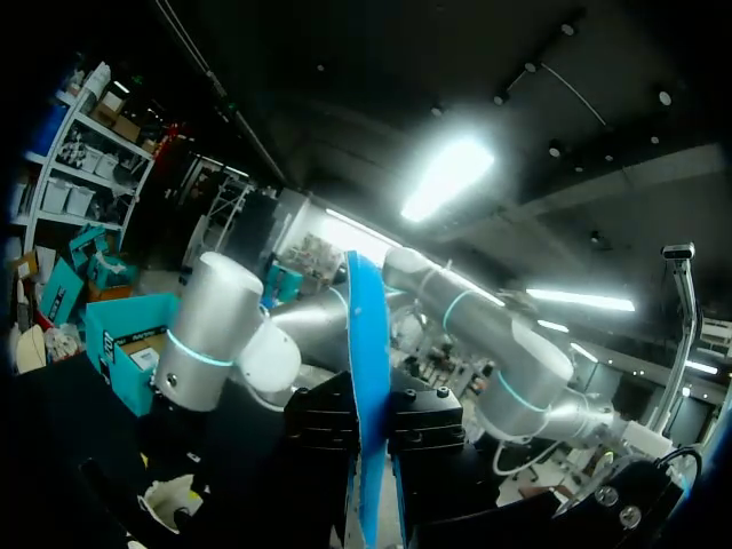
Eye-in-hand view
Find the depth of pixel [275, 173]. Answer in m.
5.01
I need the actual distance from pixel [275, 173] to pixel [345, 237], not the on-screen one. Answer in m.
2.37
Is pixel [458, 114] out past 4 metres from the camera? True or false?
false
Between pixel [345, 237] and pixel [509, 229], what's closest to the camera?
pixel [509, 229]
Is pixel [437, 124] in front of pixel [182, 347], as seen from the camera? True or false?
false
